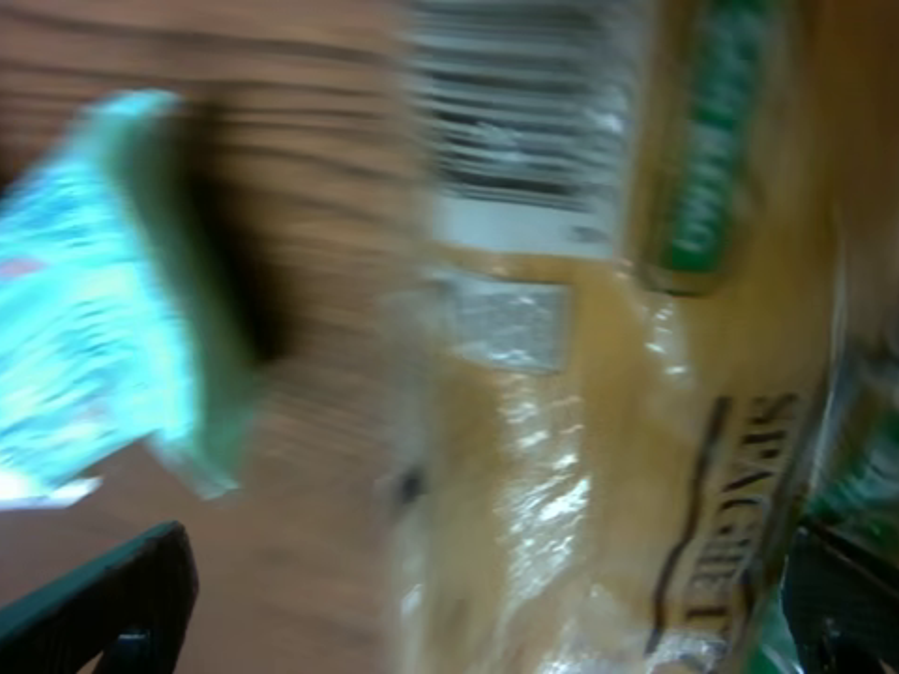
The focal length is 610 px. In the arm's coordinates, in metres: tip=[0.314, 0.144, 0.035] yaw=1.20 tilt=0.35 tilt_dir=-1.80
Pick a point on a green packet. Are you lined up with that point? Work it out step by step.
Green packet: pixel (66, 315)
Where the gripper would land: (559, 402)
Gap right in the image ≈ -0.104 m
Gap up in the image ≈ 0.017 m
Image right, in the arm's axes = (cos(yaw), sin(yaw)) = (cos(1.20), sin(1.20)) = (0.362, 0.932)
Image up, in the arm's axes = (-sin(yaw), cos(yaw)) = (-0.932, 0.362)
Move = gap right * image right + gap up * image up = -0.104 * (0.362, 0.932) + 0.017 * (-0.932, 0.362) = (-0.053, -0.091) m
Goal = tip + move = (0.314, 0.144) + (-0.053, -0.091) = (0.261, 0.053) m
Length of the move = sqrt((-0.053)^2 + (-0.091)^2) = 0.105 m
Lined up (within 0.02 m)? 0.105 >= 0.02, so no
